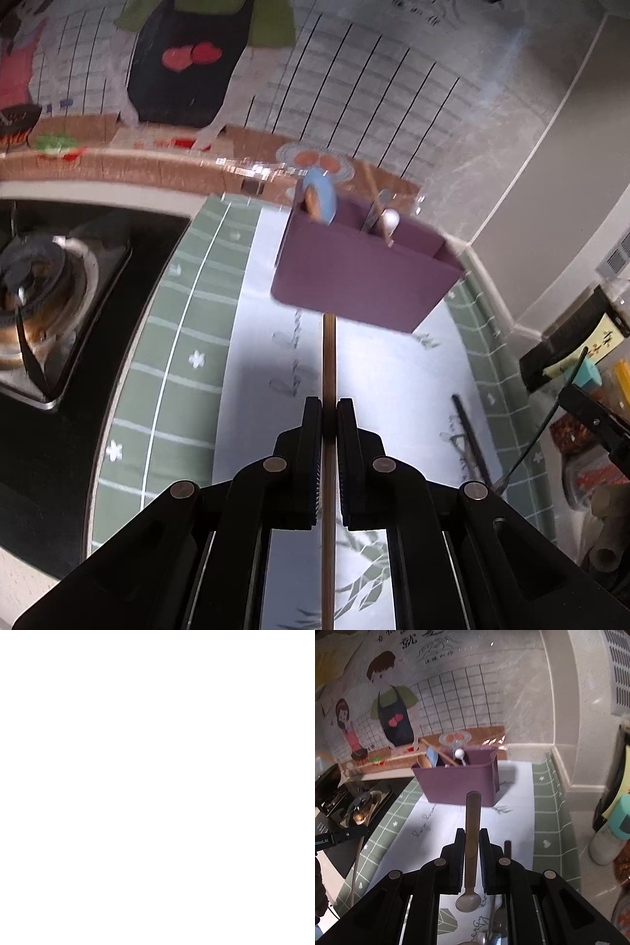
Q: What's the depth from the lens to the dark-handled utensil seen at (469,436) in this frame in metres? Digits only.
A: 0.278
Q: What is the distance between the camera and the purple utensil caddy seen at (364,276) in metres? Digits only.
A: 0.284
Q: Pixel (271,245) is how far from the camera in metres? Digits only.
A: 0.378
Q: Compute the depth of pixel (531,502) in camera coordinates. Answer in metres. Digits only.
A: 0.230
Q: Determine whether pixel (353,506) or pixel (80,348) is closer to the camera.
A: pixel (353,506)
